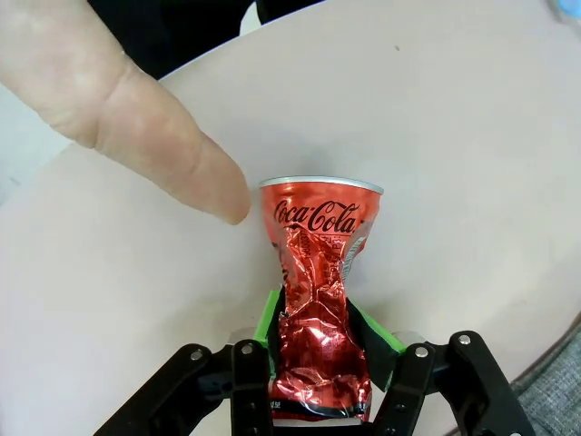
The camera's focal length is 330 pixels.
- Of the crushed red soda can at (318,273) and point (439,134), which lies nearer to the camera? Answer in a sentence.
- The crushed red soda can at (318,273) is the nearer one.
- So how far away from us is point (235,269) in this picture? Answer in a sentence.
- The depth is 0.164 m.
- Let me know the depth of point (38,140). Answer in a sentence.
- It's about 0.982 m away.
